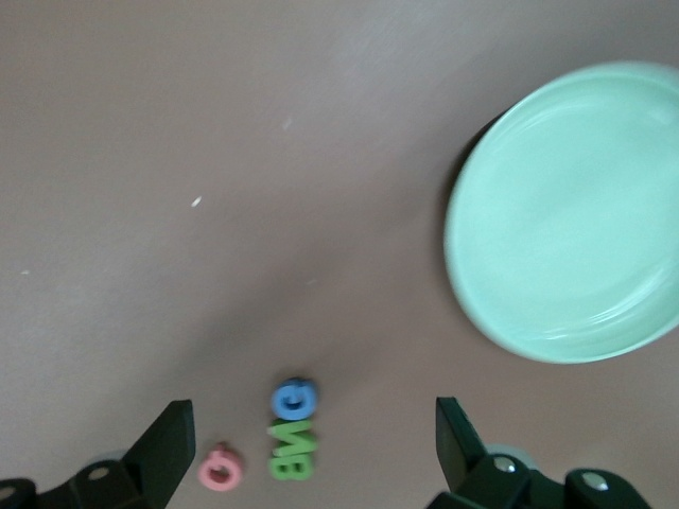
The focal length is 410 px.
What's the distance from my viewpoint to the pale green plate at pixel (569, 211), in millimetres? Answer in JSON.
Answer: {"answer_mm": 290}
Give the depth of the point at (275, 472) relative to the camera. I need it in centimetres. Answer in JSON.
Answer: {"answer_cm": 33.0}
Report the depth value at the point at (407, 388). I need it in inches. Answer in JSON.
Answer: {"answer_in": 12.7}
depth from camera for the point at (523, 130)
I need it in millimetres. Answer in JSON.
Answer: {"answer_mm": 273}
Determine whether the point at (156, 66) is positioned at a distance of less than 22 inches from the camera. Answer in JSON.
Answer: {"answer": true}
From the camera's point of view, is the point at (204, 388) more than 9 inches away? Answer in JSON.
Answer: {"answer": true}
